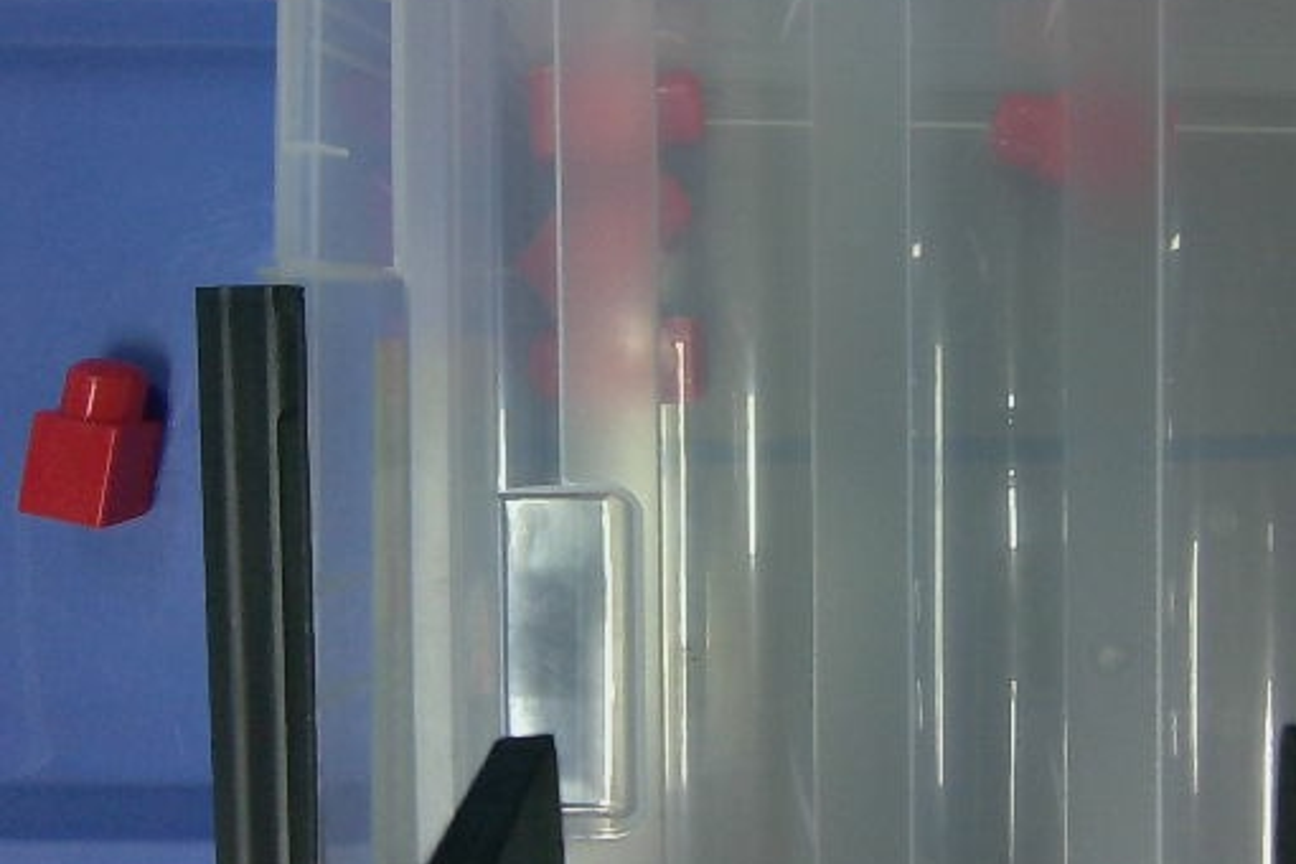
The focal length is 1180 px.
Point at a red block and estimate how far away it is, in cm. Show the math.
Position in the image: (92, 448)
Opposite edges: (80, 524), (111, 362)
Size in pixels = √((111 − 80)² + (524 − 362)²) = 165 px
Actual size ≈ 5.9 cm
Distance = focal length × actual size ÷ size in pixels = 1180 × 5.9 ÷ 165 = 42.2 cm
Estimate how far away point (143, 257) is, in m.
0.444
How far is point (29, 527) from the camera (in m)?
0.446
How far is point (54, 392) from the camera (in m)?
0.445
